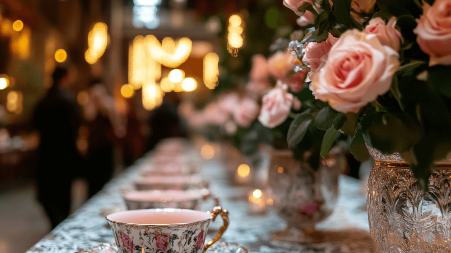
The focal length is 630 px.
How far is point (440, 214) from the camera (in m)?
0.635
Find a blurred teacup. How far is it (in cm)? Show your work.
Location: (167, 199)
Edges: (124, 199), (217, 198)
Size in pixels = sqrt((217 - 124)^2 + (199 - 198)^2) = 93 px
True size: about 13.0 cm
Depth = focal length * true size / size in pixels = 630 * 13.0 / 93 = 88.1 cm
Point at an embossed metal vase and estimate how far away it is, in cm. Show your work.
Location: (303, 193)
Edges: (292, 240), (331, 150)
Size in pixels = sqrt((331 - 292)^2 + (240 - 150)^2) = 98 px
True size: about 14.2 cm
Depth = focal length * true size / size in pixels = 630 * 14.2 / 98 = 91.3 cm
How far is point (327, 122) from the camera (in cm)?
64.5
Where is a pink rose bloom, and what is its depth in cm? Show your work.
Location: (355, 72)
Edges: (322, 100), (385, 45)
Size in pixels = sqrt((385 - 322)^2 + (100 - 45)^2) = 84 px
True size: about 7.5 cm
Depth = focal length * true size / size in pixels = 630 * 7.5 / 84 = 56.2 cm
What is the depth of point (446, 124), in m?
0.572
